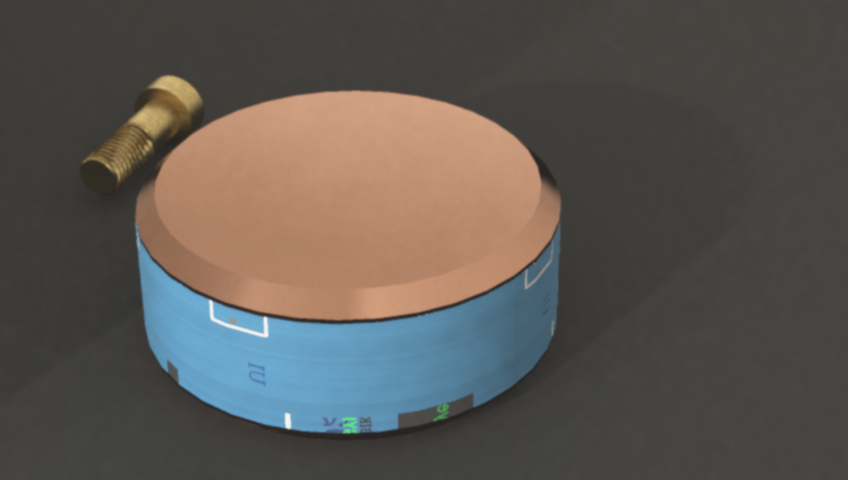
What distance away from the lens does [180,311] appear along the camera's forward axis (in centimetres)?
37.8

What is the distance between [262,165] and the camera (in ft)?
1.319

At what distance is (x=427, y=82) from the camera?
0.507 metres

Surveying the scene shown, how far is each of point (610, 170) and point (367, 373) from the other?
0.121m

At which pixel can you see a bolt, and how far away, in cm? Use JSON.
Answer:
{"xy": [144, 133], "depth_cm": 46.2}

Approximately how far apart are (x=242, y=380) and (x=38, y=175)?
0.116 meters

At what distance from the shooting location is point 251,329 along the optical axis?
36.8 cm

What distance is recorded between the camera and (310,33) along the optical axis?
1.741 ft

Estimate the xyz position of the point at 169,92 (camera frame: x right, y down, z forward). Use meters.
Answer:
(-0.060, -0.035, 0.471)

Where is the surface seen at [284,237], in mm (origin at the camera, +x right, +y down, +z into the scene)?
(-27, 0, 379)

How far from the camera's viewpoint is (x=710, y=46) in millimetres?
523

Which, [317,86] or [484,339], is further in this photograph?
[317,86]

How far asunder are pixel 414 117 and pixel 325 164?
0.087 ft

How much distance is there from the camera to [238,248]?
0.376m

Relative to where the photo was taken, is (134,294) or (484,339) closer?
(484,339)

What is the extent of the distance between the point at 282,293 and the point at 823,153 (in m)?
0.167

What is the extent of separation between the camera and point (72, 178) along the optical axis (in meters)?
0.467

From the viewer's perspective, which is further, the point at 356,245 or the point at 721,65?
the point at 721,65
